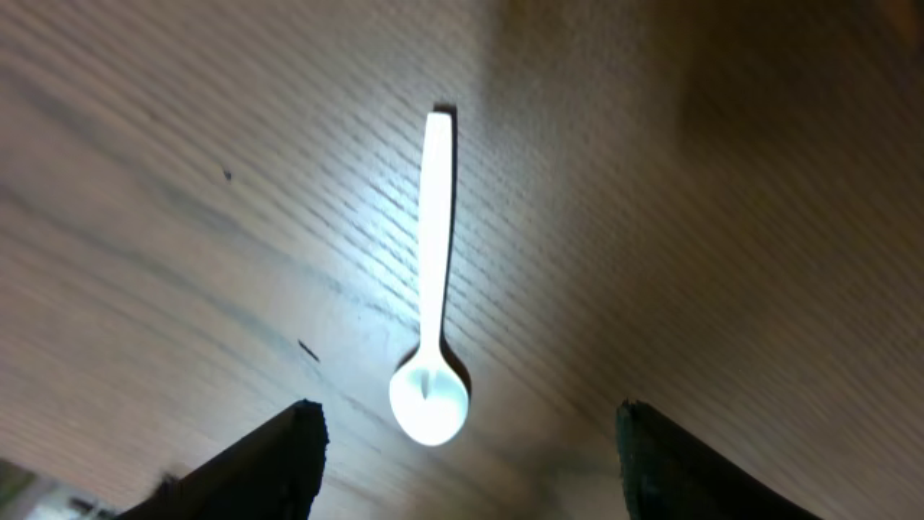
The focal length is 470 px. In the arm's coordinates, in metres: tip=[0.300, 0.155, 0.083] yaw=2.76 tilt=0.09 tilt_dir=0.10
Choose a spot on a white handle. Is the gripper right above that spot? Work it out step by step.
White handle: pixel (435, 215)
Where the gripper would land: (483, 230)
Error right in the picture ≈ -0.017 m
Error up in the picture ≈ 0.006 m
Picture right, in the arm's axes = (cos(yaw), sin(yaw)) = (cos(2.76), sin(2.76)) = (-0.928, 0.372)
Picture up, in the arm's axes = (-sin(yaw), cos(yaw)) = (-0.372, -0.928)
Move = error right × picture right + error up × picture up = -0.017 × (-0.928, 0.372) + 0.006 × (-0.372, -0.928) = (0.014, -0.012) m
Target = tip + move = (0.300, 0.155) + (0.014, -0.012) = (0.314, 0.143) m
Distance to move = √(0.014² + (-0.012)²) = 0.018 m
Lined up (within 0.02 m)? 0.018 < 0.02, so yes
